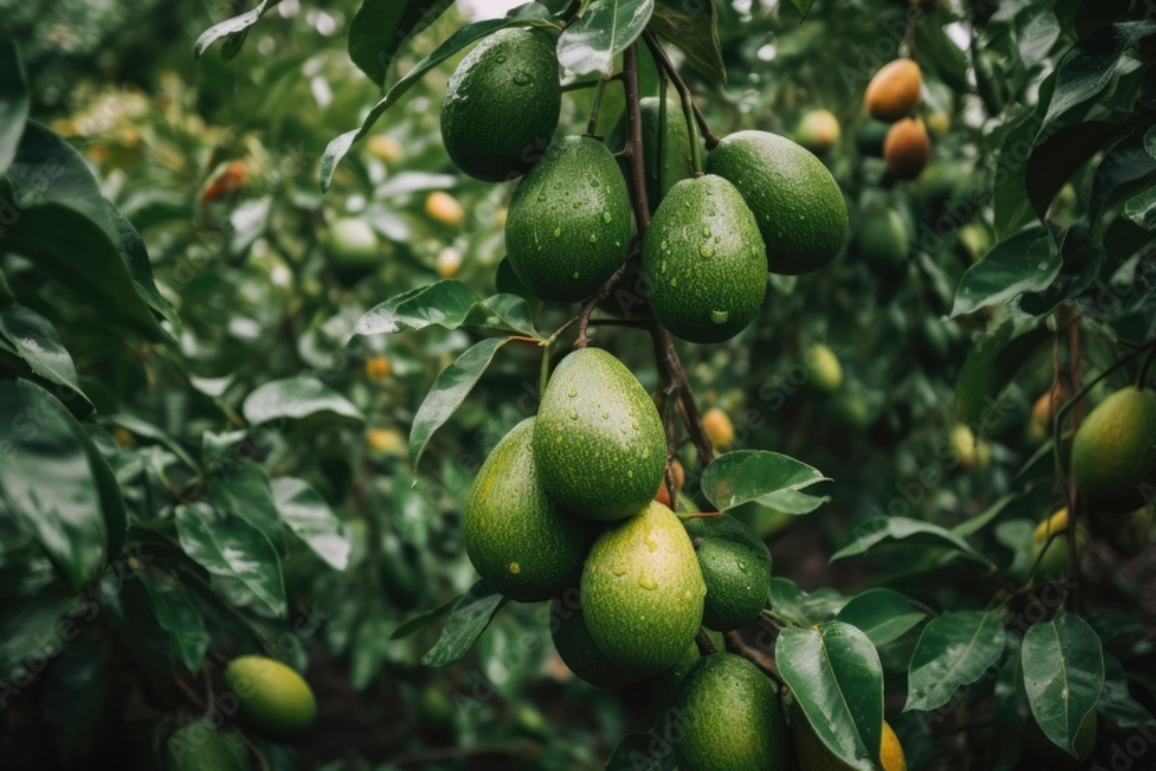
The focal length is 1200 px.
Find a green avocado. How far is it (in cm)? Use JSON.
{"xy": [521, 525], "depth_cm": 66.6}
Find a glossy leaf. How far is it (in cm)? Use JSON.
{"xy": [1062, 675], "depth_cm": 76.2}
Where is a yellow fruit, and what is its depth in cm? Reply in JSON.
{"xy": [271, 693], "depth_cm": 94.7}
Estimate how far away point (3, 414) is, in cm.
59.9
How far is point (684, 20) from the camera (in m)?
0.743
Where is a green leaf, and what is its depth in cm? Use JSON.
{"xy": [425, 65], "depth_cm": 67.6}
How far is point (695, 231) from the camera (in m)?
0.675
